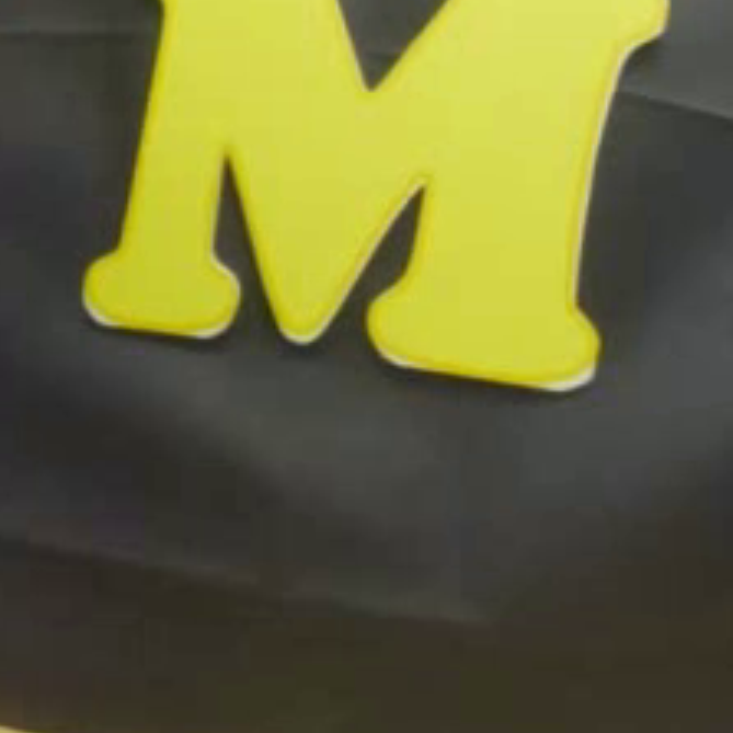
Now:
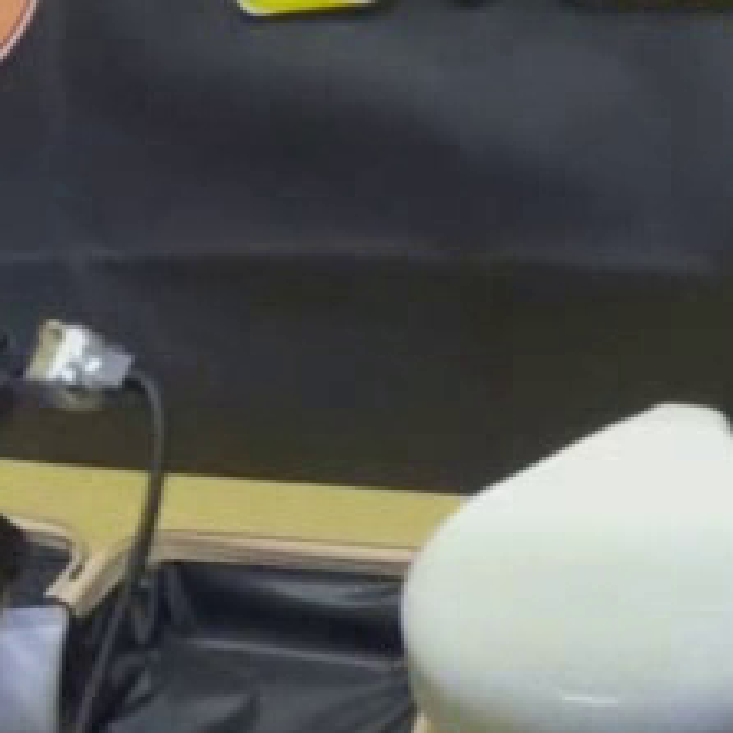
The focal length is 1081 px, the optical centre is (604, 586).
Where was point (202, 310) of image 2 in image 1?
[33, 584]
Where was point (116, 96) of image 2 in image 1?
out of view
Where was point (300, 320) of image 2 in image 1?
[111, 616]
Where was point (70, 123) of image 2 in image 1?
out of view
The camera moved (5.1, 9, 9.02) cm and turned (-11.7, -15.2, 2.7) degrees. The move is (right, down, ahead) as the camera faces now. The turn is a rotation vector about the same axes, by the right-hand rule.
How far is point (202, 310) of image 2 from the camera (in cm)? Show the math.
In image 1: (33, 584)
Lens distortion: too large to triangulate
Depth ~ 72.8 cm
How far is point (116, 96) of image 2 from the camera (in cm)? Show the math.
In image 1: out of view, so can't triangulate
Depth ~ 65.6 cm
